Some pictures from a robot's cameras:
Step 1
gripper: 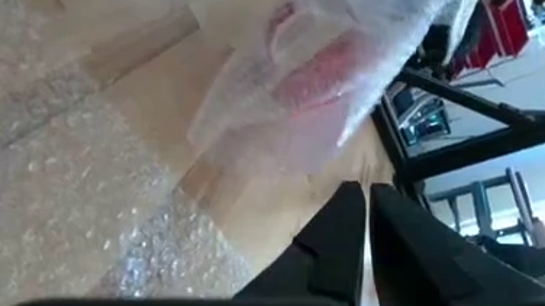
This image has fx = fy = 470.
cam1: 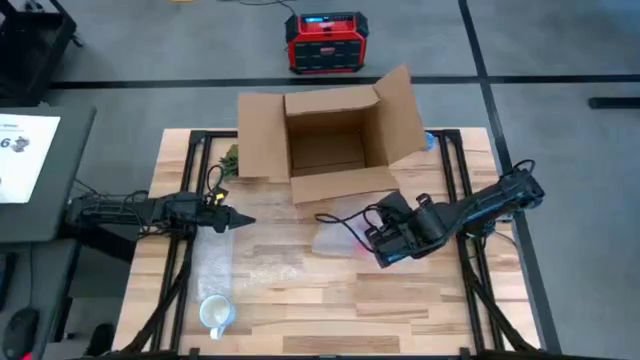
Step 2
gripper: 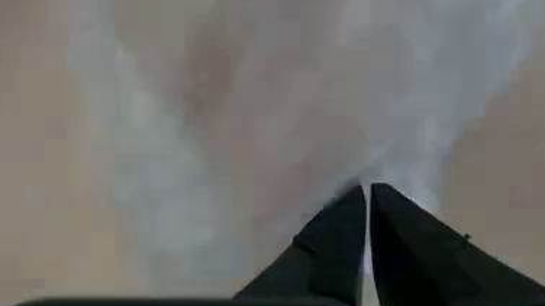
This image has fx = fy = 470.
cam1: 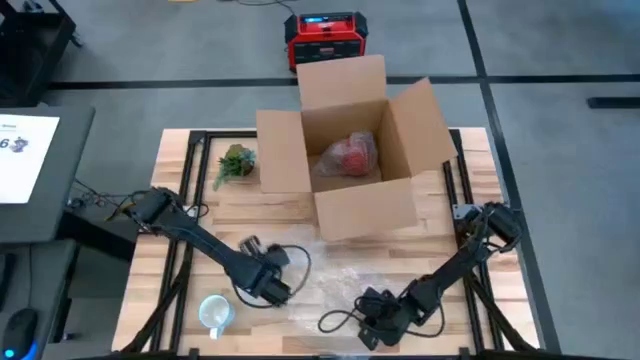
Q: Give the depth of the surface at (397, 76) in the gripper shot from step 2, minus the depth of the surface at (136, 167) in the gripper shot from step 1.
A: -11.7 cm
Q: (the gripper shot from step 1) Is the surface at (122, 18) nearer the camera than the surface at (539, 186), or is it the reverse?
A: the surface at (122, 18)
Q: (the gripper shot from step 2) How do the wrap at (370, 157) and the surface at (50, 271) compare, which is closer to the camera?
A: the wrap at (370, 157)
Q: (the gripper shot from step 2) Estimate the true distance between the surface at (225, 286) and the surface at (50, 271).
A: 7.1 cm
